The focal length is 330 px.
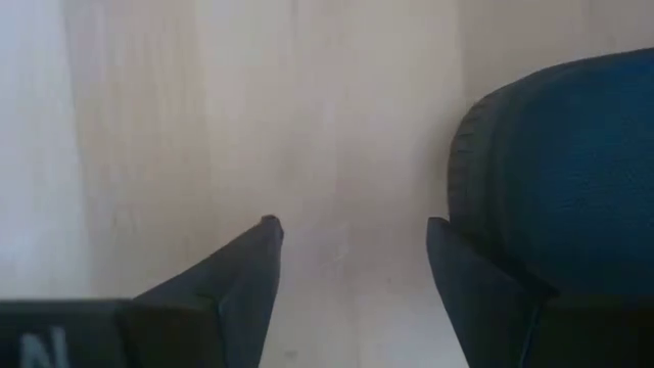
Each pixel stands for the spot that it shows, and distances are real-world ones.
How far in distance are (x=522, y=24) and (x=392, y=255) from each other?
0.094 m

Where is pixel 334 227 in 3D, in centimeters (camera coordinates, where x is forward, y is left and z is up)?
(11.9, -0.3, -1.6)

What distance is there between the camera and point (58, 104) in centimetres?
11.9

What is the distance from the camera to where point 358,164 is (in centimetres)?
11.8

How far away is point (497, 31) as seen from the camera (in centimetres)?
11.6

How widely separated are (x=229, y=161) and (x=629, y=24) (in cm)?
15.0

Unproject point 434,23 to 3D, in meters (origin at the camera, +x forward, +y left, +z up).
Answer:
(0.116, -0.039, 0.057)

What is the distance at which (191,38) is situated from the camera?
11.8 centimetres

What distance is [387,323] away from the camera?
4.72 inches

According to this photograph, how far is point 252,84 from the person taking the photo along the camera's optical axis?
11.8 cm

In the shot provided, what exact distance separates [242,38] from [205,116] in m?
0.031

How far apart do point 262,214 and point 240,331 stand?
0.175ft

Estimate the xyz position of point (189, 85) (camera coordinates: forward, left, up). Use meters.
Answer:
(0.118, 0.049, 0.035)

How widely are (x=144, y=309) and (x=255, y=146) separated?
8.3cm

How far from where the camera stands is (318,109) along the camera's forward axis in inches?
4.64

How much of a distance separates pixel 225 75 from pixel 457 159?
8.5 cm

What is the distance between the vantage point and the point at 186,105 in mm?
118

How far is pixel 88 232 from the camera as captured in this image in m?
0.120
